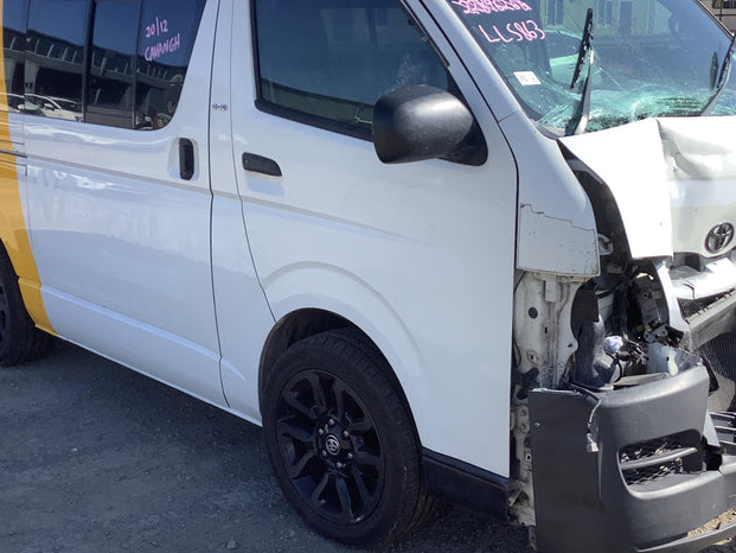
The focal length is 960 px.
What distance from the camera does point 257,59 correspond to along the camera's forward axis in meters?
3.65

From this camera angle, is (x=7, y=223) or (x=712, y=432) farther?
(x=7, y=223)

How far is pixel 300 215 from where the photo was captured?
11.5 feet

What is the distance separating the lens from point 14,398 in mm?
5375

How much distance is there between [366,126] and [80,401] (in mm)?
2846

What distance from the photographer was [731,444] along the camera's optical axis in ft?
10.1

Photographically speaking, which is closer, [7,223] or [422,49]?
[422,49]

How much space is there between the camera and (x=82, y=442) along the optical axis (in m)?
4.80

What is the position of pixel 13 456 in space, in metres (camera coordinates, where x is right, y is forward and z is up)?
(-1.69, 4.64, -0.86)

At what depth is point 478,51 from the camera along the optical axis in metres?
3.02

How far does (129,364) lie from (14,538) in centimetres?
106

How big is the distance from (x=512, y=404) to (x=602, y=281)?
470 mm

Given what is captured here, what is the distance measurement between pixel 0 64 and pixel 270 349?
2.46 metres

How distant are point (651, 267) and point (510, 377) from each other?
55cm

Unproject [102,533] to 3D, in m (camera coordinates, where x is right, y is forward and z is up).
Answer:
(-1.06, 3.90, -1.03)

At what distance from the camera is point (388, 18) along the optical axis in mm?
3246

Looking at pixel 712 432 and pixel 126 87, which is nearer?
pixel 712 432

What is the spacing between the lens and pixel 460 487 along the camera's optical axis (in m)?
3.15

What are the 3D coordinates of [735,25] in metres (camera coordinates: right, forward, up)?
(10.85, 27.97, 7.41)

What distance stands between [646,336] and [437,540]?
50.0 inches

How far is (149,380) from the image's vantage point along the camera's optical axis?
5.62m

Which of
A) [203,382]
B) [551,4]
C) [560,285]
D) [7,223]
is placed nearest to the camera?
[560,285]

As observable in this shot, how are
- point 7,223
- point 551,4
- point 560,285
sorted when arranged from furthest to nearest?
point 7,223, point 551,4, point 560,285
